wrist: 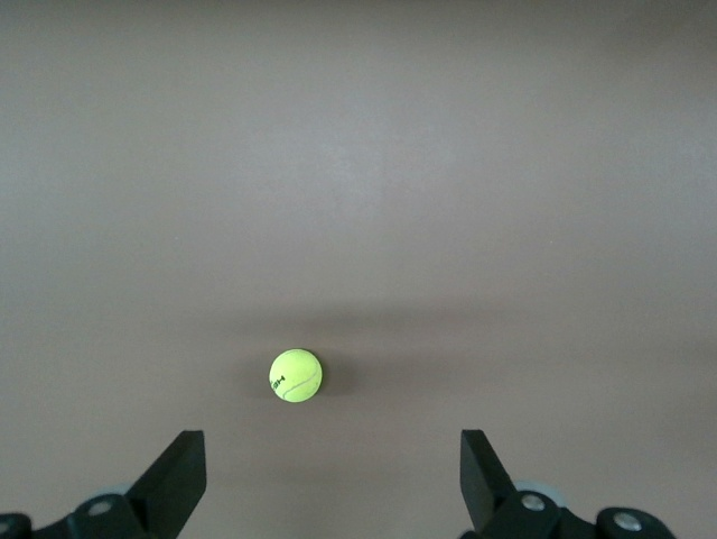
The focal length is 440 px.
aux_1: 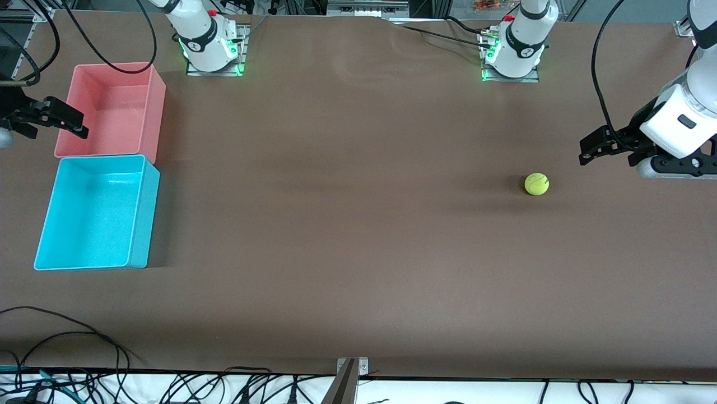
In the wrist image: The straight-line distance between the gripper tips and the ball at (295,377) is 15.1 inches.
